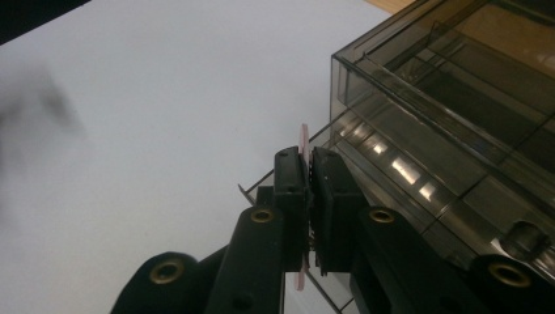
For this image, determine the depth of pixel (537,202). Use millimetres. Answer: about 92 millimetres
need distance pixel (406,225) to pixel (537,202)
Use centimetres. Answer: about 6.0 centimetres
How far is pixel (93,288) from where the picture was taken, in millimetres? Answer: about 202 millimetres
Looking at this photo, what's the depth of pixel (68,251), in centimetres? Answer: about 21.9 centimetres
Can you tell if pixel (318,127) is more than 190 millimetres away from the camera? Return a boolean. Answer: true
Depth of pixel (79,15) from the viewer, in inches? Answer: about 15.3 inches
